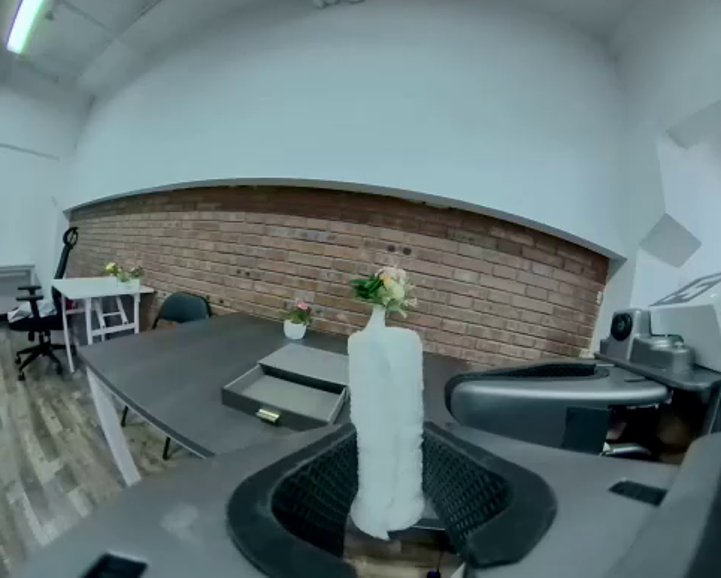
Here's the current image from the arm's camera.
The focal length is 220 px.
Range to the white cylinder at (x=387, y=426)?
8.9 centimetres.
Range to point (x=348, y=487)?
8.1 centimetres.
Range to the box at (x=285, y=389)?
50.6 centimetres.
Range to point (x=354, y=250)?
104.4 centimetres.
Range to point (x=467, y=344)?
94.8 centimetres.
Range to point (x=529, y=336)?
88.7 centimetres.
